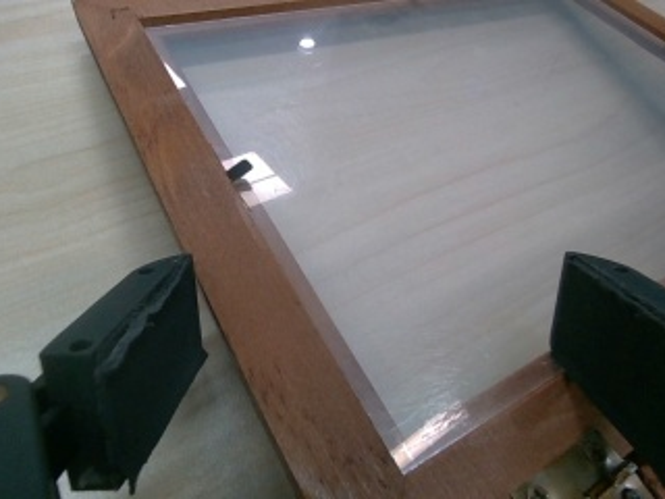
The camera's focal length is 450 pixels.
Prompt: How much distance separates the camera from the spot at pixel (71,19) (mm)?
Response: 171 mm

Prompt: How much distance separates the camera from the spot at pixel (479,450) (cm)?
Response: 8.2 cm

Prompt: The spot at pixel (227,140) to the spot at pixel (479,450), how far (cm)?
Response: 12.8 cm

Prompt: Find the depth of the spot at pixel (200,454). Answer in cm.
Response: 11.4 cm

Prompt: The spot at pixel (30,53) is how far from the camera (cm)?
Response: 15.9 cm

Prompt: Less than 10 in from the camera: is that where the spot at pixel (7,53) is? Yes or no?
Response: Yes

